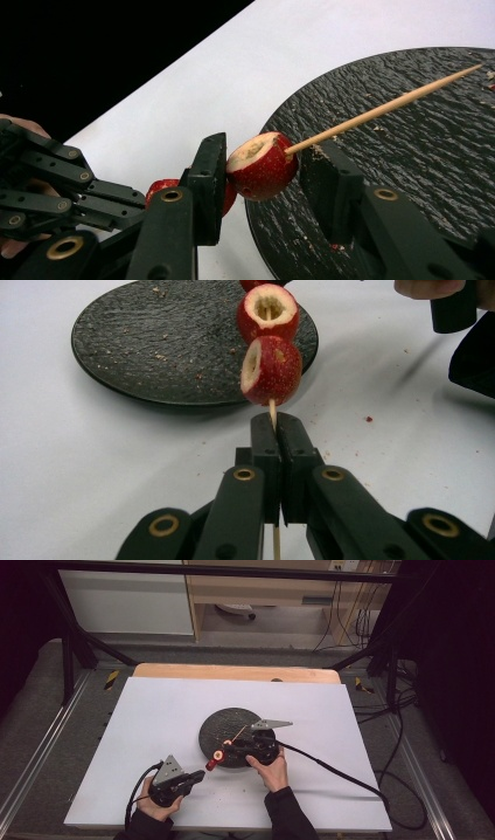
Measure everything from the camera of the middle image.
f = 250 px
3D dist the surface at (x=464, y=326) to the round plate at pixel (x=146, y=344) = 0.243 m
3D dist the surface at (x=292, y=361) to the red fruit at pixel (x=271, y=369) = 0.008 m
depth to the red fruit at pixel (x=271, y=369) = 0.085 m
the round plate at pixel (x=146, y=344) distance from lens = 0.216 m
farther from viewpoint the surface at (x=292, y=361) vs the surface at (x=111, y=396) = the surface at (x=111, y=396)
